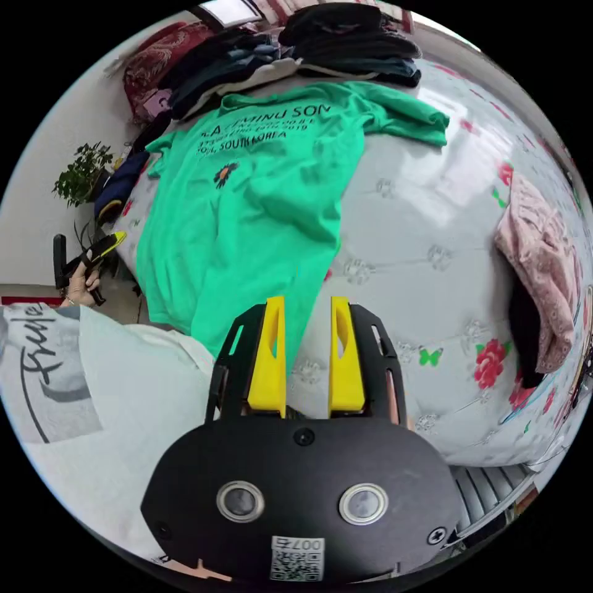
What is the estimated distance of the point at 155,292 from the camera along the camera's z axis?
12.65 inches

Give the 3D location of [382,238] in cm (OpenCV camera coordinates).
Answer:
(11.8, -8.9, 21.4)

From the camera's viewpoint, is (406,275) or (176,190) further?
(176,190)

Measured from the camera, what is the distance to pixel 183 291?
299 mm

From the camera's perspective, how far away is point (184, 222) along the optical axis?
12.98 inches

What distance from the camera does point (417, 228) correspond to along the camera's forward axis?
20.1 cm

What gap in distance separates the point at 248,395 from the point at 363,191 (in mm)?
286

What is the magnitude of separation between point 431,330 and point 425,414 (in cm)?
13.0

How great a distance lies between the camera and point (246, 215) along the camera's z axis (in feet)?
0.938

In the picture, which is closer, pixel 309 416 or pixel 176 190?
pixel 309 416

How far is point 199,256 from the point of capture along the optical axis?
0.306 m

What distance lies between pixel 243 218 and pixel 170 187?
331 millimetres

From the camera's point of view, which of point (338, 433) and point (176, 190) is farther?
point (176, 190)

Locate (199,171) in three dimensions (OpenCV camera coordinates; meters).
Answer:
(-0.256, -0.342, 0.333)

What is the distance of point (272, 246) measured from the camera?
0.264 metres

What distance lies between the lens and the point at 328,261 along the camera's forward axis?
0.746 feet

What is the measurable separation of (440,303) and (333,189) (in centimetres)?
22.1

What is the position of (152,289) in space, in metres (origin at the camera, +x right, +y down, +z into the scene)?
(-0.338, -0.031, 0.323)

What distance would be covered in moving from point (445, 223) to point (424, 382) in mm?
235

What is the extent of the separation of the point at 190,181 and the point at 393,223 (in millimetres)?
480

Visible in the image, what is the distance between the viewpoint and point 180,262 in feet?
1.028

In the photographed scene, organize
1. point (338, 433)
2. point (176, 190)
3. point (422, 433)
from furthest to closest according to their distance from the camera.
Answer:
point (176, 190) > point (422, 433) > point (338, 433)

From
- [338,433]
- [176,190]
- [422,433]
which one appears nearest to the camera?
[338,433]
